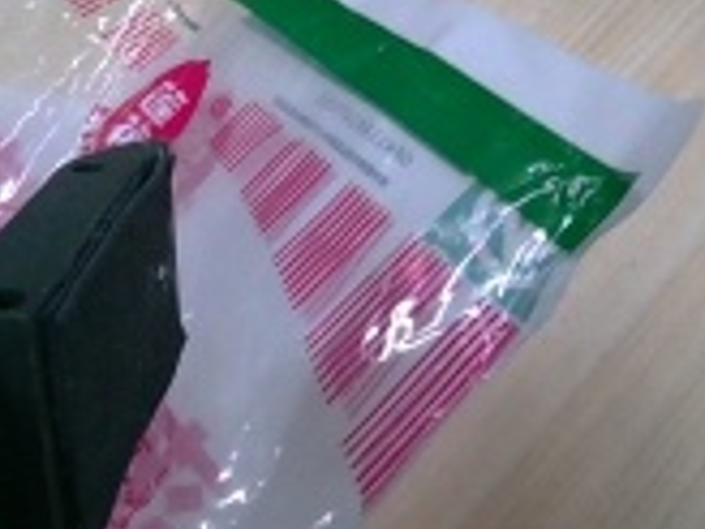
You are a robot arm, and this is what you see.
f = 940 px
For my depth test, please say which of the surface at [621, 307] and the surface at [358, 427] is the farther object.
The surface at [621, 307].
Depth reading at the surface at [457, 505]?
14.5cm.
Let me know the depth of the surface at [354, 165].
12.8cm.
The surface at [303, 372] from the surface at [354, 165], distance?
3.0cm.
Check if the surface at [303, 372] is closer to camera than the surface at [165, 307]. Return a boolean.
False
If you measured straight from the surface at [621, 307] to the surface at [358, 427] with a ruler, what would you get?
6.5cm.
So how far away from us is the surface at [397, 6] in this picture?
14.7cm.
